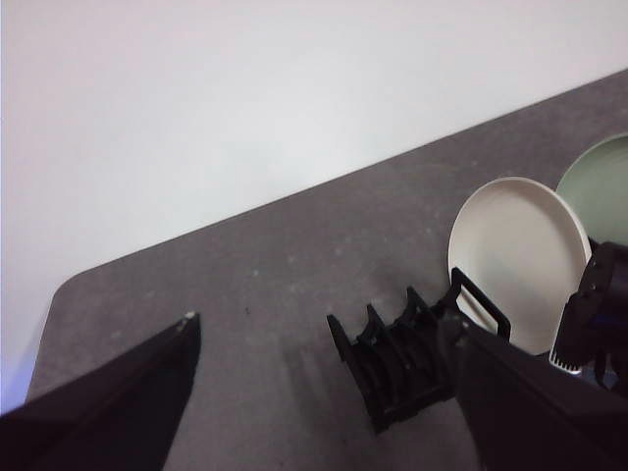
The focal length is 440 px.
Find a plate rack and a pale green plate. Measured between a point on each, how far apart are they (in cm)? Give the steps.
Plate rack: at (397, 358), depth ≈ 53.2 cm
Pale green plate: at (603, 182), depth ≈ 54.2 cm
Gap in the image plane ≈ 32.8 cm
Depth gap = 54.2 - 53.2 = 1.0 cm
Total distance = sqrt(gap in the image plane^2 + depth gap^2) = sqrt(32.8^2 + 1.0^2) = 32.8 cm
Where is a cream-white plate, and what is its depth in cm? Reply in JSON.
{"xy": [515, 255], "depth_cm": 51.4}
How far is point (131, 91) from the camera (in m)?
0.732
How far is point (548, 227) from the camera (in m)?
0.470
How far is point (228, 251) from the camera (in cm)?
81.6
